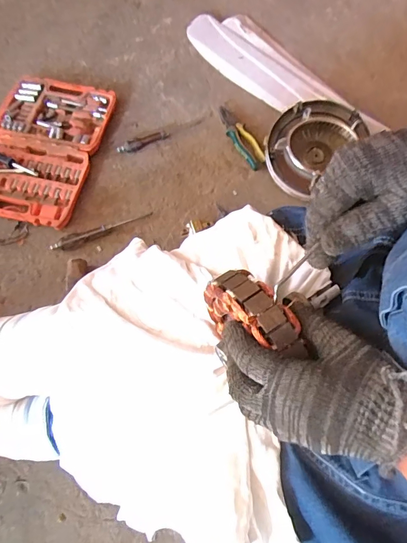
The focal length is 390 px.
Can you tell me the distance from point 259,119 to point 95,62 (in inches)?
17.04

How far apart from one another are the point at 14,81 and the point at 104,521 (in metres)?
0.95

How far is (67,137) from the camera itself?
854 millimetres

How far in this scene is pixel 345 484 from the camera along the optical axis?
0.32m

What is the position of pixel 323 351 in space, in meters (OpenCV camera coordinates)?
(0.088, 0.058, 0.282)

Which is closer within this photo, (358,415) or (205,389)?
(358,415)

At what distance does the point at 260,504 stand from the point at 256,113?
0.84 metres

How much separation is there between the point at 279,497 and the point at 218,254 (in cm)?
23.4

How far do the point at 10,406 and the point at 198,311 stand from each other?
0.29m

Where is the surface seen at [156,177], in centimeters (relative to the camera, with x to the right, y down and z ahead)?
(-10.5, -21.0, 86.3)

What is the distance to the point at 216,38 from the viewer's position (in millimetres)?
1009

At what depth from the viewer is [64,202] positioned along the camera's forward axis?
795mm

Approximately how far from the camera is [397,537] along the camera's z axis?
1.004 ft

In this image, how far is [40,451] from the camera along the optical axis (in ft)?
1.67

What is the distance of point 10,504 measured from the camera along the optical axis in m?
0.60

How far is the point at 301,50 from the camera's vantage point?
102.8 cm

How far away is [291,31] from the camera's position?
1.07 meters

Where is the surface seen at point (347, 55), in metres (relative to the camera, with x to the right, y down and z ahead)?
(0.389, -0.584, 1.042)

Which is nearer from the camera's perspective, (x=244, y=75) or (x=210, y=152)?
(x=210, y=152)

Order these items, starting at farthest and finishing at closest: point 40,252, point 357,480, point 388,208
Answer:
point 40,252
point 357,480
point 388,208

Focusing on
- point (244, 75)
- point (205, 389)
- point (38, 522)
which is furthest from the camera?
point (244, 75)

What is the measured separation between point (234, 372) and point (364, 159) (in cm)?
18.6

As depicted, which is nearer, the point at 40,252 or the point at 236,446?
the point at 236,446
